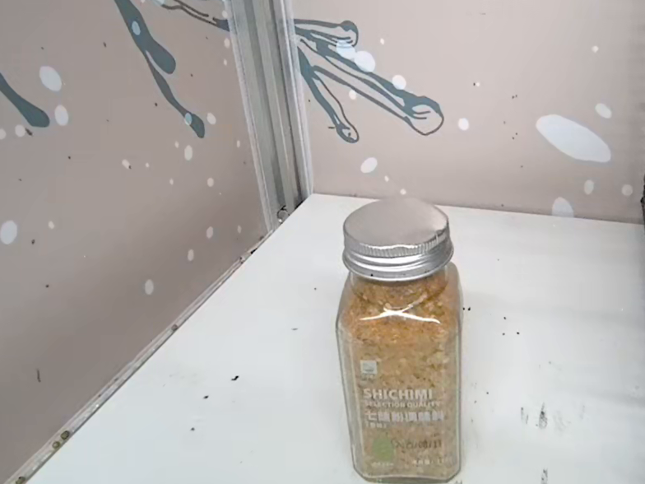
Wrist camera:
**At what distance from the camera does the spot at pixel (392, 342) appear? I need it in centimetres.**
Approximately 21.1 centimetres.

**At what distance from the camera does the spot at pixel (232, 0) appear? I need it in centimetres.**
Approximately 48.8 centimetres.

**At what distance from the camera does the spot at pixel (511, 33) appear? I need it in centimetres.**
Approximately 44.3 centimetres.

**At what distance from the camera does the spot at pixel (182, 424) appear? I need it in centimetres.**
Approximately 30.4 centimetres.

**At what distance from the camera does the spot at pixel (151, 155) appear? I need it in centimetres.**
Approximately 43.3 centimetres.

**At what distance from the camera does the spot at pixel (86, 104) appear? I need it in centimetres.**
Approximately 38.2 centimetres.

